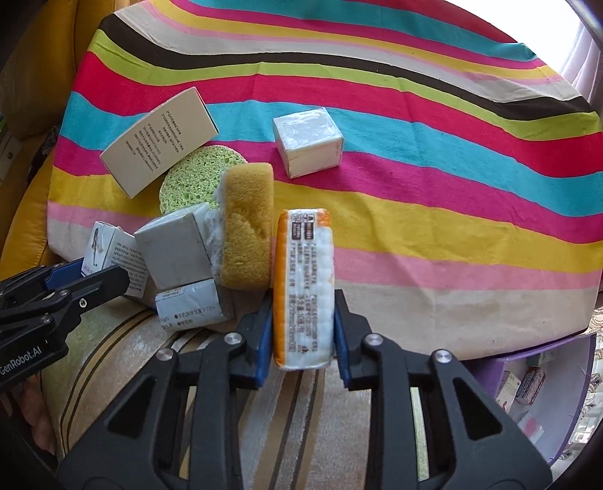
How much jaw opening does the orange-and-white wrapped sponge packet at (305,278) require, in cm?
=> Somewhere near 2.6 cm.
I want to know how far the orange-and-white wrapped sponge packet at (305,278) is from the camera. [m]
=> Its depth is about 0.097 m.
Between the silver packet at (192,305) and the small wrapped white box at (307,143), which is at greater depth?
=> I'd go with the small wrapped white box.
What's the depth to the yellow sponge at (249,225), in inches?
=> It's 4.1 in away.
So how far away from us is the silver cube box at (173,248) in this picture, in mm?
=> It's about 115 mm away.
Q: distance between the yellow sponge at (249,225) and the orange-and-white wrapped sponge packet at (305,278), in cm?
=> About 3.6 cm.
